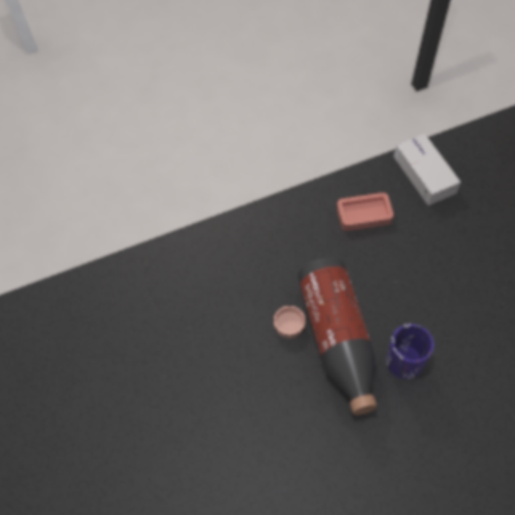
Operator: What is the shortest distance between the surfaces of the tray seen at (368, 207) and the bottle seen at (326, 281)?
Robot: Approx. 8 centimeters.
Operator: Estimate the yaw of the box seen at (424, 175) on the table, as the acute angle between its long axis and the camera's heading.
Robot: Approx. 23 degrees.
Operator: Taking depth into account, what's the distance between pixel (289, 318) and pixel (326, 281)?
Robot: Approx. 8 centimeters.
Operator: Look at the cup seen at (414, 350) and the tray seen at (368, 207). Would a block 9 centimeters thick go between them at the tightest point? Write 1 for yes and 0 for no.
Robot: 1
